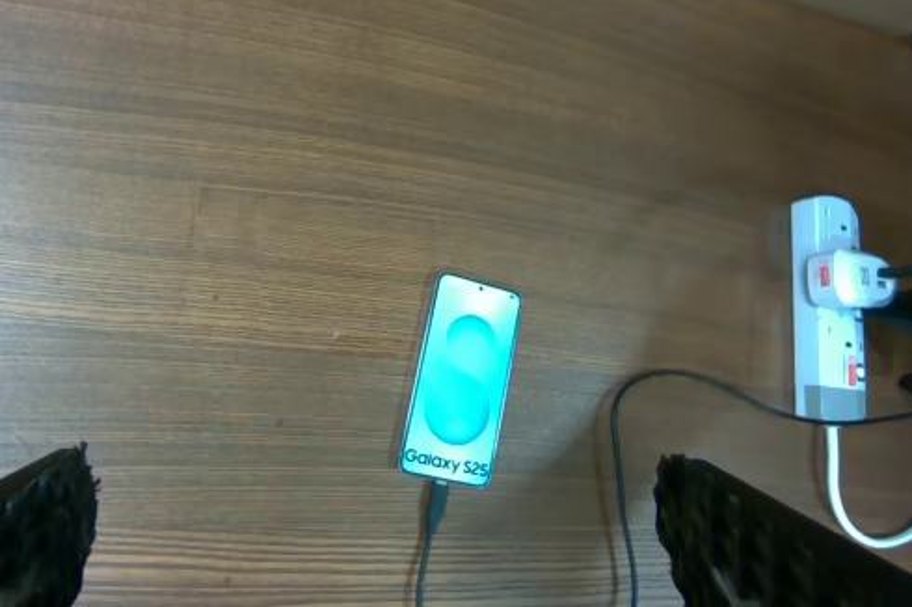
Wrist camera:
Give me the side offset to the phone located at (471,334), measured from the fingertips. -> From here, 6.1 cm to the right.
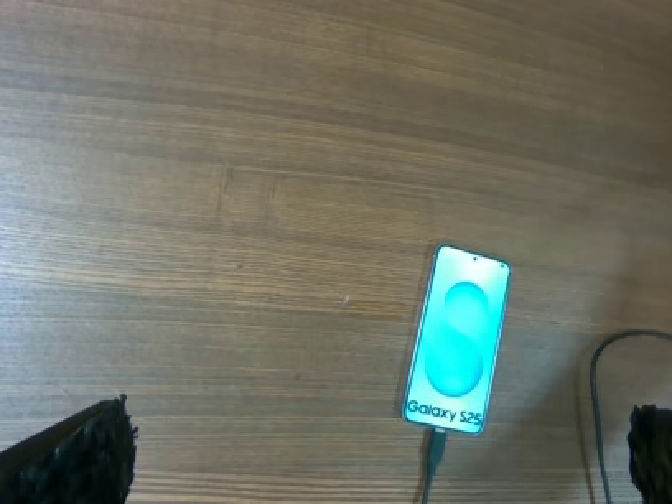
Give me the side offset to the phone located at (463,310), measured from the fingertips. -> From here, 5.8 cm to the right.
